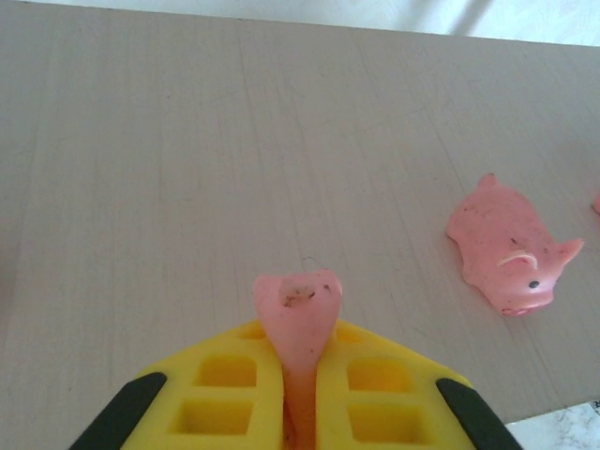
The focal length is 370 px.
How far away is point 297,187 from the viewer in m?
0.144

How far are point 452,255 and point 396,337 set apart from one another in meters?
0.043

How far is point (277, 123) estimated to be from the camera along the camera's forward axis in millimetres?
158

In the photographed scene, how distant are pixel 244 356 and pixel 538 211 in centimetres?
15.5

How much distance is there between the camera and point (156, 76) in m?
0.156

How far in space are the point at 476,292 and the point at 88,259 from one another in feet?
0.446

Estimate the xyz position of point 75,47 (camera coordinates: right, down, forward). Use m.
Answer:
(-0.095, -0.075, 0.154)

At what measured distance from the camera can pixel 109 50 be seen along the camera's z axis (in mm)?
158

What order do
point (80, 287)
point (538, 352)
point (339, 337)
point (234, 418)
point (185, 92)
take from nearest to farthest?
point (234, 418) < point (339, 337) < point (80, 287) < point (538, 352) < point (185, 92)

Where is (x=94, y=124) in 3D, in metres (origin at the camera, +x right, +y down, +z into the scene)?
(-0.078, -0.038, 0.138)

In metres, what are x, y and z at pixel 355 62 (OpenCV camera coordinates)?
(0.029, -0.083, 0.188)

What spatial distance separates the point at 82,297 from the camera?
0.109 meters

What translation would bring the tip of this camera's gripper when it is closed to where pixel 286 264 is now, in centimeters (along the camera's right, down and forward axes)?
(-0.5, -1.5, 3.2)

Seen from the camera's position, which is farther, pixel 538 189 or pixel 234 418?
pixel 538 189

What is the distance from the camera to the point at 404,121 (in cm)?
17.5

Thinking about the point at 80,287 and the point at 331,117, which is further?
the point at 331,117

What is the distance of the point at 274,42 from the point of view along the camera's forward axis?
0.599ft

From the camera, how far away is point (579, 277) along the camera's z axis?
5.96 inches

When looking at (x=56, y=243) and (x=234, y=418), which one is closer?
(x=234, y=418)

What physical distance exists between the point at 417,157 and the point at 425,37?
0.094m

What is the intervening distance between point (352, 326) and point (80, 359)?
3.00 inches

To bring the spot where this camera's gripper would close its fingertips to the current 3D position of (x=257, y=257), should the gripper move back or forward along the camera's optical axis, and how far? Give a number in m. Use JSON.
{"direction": "forward", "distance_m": 0.031}

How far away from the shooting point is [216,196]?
13.4cm

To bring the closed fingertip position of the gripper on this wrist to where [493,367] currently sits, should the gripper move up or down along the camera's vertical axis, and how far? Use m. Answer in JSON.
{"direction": "down", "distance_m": 0.020}

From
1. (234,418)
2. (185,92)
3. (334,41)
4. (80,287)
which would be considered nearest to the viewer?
(234,418)

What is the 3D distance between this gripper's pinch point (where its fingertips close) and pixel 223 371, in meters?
0.028

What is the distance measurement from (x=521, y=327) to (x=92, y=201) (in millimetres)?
160
